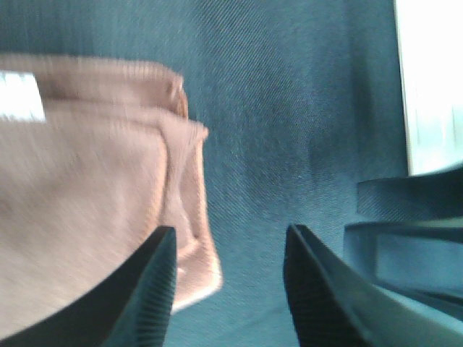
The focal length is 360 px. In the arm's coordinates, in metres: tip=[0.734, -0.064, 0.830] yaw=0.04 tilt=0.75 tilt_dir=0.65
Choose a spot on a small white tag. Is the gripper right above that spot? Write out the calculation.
Small white tag: pixel (19, 95)
Where the gripper would land: (121, 218)
Gap right in the image ≈ -0.050 m
Gap up in the image ≈ 0.060 m
Image right, in the arm's axes = (cos(yaw), sin(yaw)) = (cos(0.04), sin(0.04)) = (0.999, 0.040)
Image up, in the arm's axes = (-sin(yaw), cos(yaw)) = (-0.040, 0.999)
Move = gap right · image right + gap up · image up = -0.050 · (0.999, 0.040) + 0.060 · (-0.040, 0.999) = (-0.052, 0.058) m
New position = tip + move = (0.734, -0.064) + (-0.052, 0.058) = (0.682, -0.006) m
Distance to move = √((-0.052)² + 0.058²) = 0.078 m
Lined up (within 0.02 m)? 0.078 ≥ 0.02, so no
